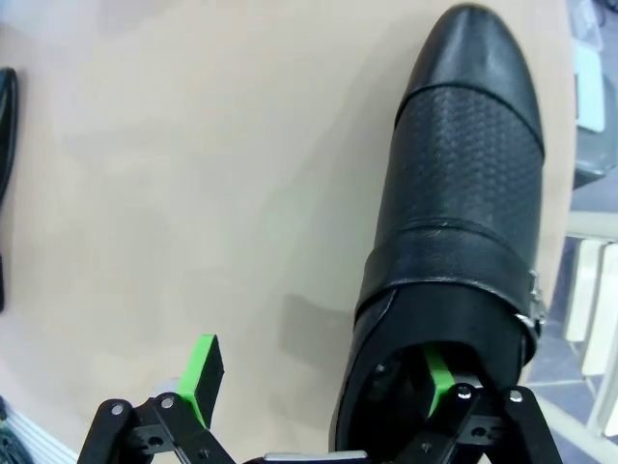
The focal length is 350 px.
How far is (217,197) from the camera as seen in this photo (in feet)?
0.70

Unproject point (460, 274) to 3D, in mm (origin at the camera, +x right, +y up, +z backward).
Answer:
(50, -11, -109)

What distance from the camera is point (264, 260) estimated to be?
0.21 metres

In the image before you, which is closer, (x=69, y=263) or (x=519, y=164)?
(x=519, y=164)

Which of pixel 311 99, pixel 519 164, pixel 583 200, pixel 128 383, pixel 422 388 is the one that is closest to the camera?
pixel 422 388

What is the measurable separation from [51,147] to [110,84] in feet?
0.28

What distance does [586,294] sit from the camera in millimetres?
757

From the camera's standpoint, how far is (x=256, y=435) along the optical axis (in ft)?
0.73

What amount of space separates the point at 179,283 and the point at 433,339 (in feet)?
0.58

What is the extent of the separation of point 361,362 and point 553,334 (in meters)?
1.24

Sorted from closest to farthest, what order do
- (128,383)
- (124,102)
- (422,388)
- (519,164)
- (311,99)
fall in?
(422,388), (519,164), (311,99), (124,102), (128,383)

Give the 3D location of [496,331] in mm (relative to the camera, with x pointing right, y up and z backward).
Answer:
(63, -31, -103)

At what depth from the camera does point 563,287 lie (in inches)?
37.80

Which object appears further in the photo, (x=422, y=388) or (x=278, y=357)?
(x=278, y=357)

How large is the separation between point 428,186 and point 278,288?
0.11m

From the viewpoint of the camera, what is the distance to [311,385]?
21.1 cm

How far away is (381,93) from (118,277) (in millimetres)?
222

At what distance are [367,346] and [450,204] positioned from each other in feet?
0.20

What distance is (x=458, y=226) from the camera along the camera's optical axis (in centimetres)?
12.0

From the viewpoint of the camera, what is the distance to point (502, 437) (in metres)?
0.08

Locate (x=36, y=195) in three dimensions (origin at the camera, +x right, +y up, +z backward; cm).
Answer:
(-25.0, 4.0, -25.1)

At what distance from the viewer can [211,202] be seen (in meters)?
0.21

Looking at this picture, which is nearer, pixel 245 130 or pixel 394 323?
pixel 394 323
